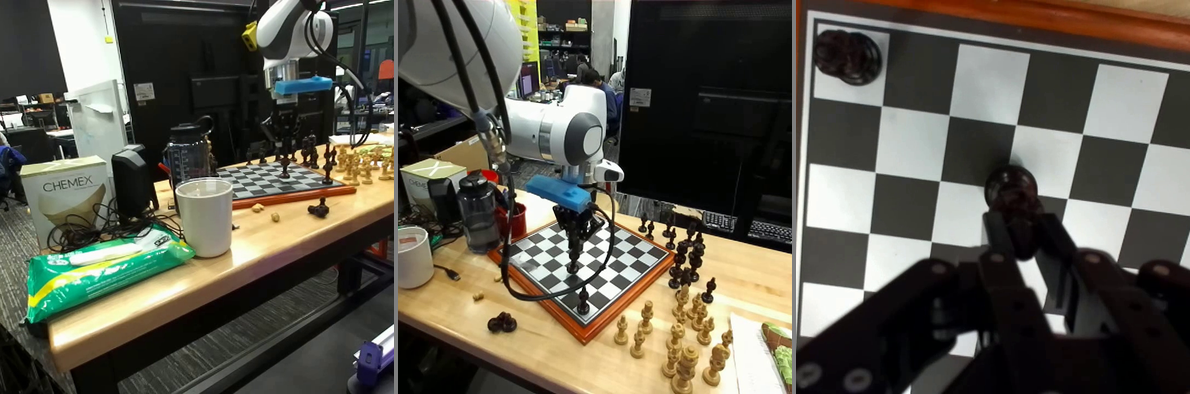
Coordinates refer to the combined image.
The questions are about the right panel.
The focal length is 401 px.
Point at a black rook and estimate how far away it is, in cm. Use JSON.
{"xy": [849, 58], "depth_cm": 18.0}
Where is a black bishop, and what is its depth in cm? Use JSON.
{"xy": [1011, 189], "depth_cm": 19.4}
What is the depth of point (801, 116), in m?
0.24
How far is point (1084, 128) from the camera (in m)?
0.23
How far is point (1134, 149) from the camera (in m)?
0.24
